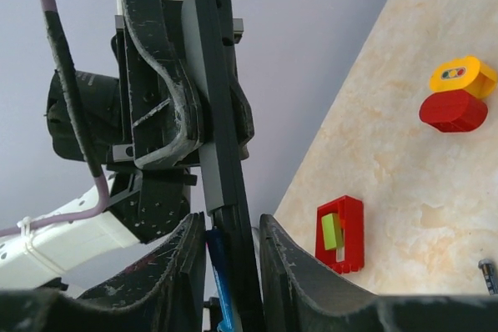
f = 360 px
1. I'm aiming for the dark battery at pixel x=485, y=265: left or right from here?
Right.
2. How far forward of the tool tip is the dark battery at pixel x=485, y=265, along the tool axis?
6.5 cm.
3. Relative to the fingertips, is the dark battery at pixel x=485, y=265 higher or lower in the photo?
Lower.
